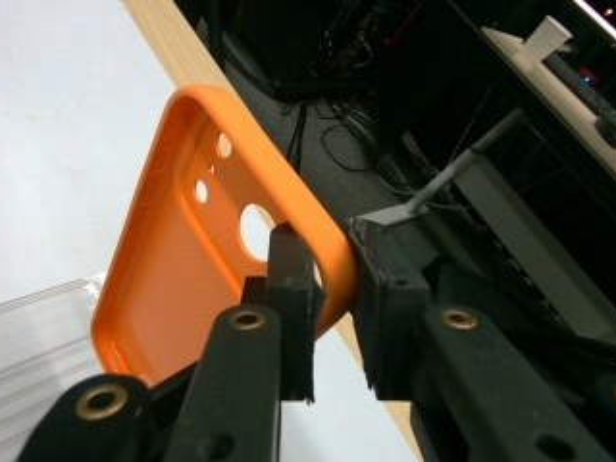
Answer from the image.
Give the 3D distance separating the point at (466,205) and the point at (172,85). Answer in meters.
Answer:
About 1.64 m.
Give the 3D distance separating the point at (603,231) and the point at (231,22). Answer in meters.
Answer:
About 1.58 m.
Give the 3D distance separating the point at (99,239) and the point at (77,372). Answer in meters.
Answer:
About 0.09 m.
